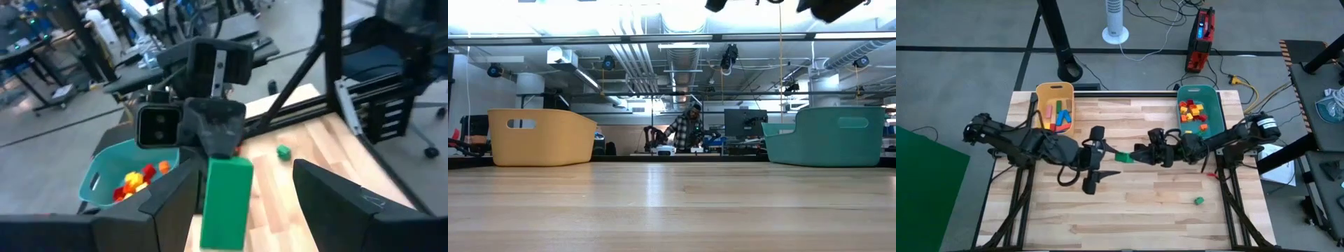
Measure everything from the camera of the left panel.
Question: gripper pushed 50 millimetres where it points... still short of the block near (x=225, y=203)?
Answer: No.

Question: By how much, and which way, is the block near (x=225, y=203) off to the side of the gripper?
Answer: Left: 0.010 metres.

